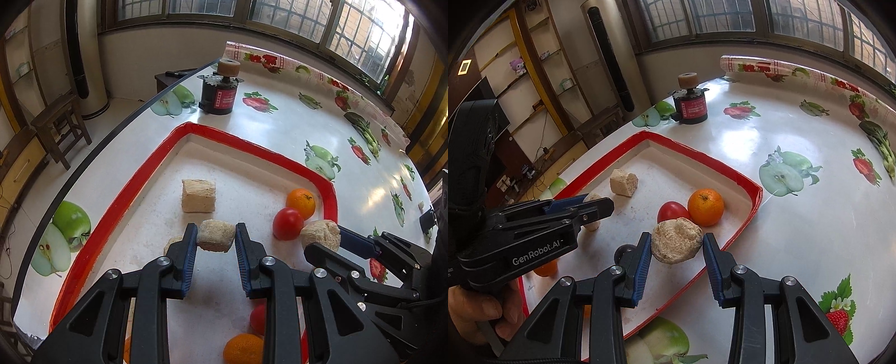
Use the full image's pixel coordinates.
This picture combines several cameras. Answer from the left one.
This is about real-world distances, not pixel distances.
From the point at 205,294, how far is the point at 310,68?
1.773 feet

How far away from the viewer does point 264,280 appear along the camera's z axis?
2.72 inches

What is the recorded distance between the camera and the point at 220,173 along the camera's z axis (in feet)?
0.651

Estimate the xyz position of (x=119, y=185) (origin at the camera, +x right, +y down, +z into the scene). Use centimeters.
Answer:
(-10.4, 0.2, 16.7)

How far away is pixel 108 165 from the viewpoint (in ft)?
0.542

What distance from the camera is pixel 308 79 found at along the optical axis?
0.406m

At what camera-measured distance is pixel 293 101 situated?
14.21 inches

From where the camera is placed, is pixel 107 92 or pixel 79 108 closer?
pixel 79 108

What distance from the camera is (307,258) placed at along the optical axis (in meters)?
0.116

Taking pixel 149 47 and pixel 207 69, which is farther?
pixel 149 47

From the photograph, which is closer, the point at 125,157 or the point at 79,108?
the point at 125,157

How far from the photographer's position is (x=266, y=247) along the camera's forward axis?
15.4 cm

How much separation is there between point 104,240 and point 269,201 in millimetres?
172

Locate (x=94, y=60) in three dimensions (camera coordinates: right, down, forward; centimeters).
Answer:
(-112.5, -114.8, 99.1)

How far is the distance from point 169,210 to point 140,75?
5.609 feet

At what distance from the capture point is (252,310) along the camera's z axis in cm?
11.9

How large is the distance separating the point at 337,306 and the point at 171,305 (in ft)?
0.401
